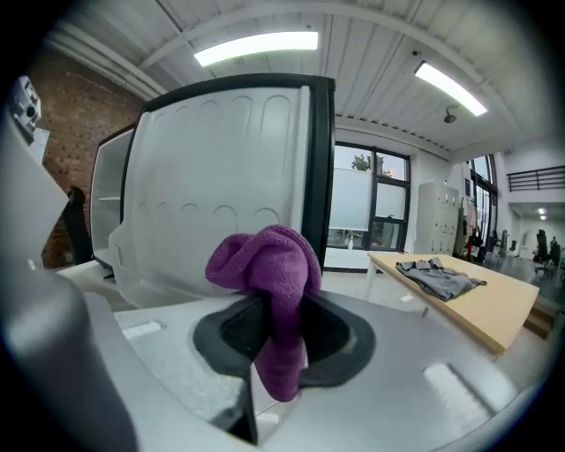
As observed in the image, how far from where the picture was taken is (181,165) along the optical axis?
171 mm

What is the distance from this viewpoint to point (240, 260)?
0.093m

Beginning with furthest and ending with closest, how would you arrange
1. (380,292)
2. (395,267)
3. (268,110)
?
(380,292), (395,267), (268,110)

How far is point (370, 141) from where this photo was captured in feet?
6.751

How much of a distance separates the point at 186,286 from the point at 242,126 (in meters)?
0.274

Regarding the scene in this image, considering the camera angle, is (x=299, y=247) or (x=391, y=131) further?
(x=391, y=131)

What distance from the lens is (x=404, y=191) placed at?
2.204m

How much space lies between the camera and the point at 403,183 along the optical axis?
2.169 meters

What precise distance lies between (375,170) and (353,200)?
773mm

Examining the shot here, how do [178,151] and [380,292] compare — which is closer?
[178,151]

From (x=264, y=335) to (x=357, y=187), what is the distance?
110.09 inches

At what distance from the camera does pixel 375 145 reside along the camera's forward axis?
6.936 feet

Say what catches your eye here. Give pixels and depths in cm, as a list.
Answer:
- purple cloth [267, 261]: 9.0 cm

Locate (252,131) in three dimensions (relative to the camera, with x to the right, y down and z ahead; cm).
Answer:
(-4.7, -13.0, 16.4)

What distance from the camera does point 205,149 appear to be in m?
0.169

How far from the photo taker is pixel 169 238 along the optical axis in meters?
0.181

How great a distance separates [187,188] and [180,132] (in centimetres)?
10.4

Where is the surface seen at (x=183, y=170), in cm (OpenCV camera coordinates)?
(-16.1, -8.3, 17.2)
